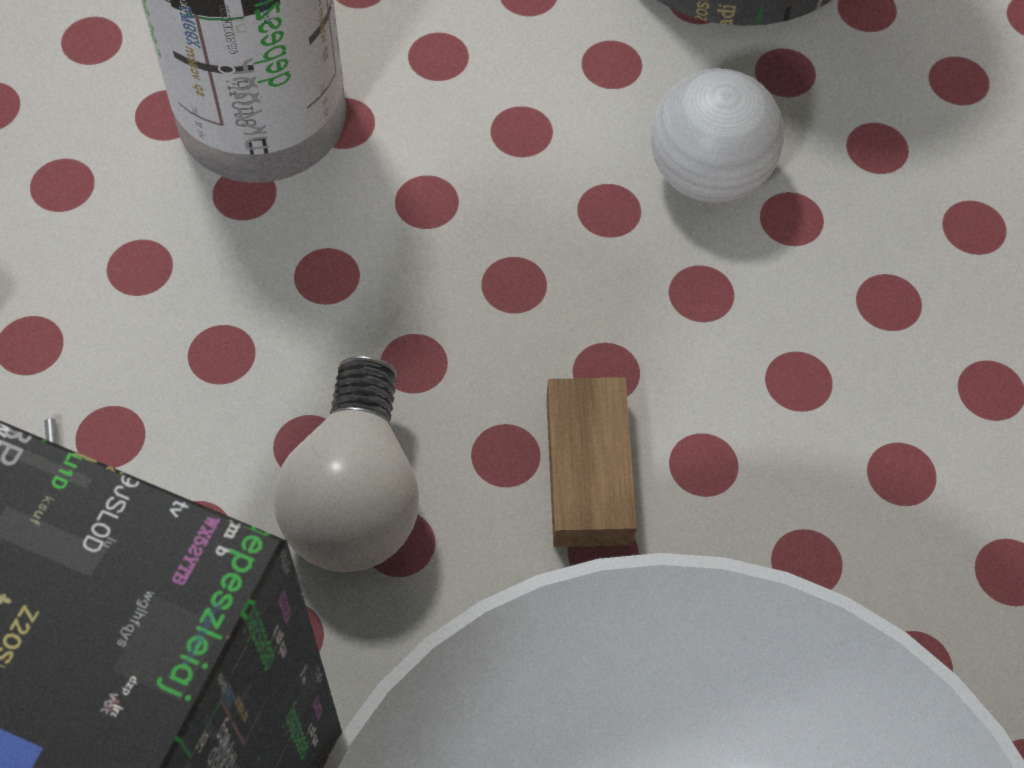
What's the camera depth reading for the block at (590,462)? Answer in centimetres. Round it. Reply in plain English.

Approximately 44 centimetres.

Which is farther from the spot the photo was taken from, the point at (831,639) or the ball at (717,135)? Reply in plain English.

The ball at (717,135), I'd say.

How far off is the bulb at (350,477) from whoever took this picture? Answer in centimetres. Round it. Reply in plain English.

The bulb at (350,477) sits about 41 centimetres away.

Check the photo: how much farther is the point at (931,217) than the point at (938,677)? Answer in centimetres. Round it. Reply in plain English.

The point at (931,217) is farther by 13 centimetres.

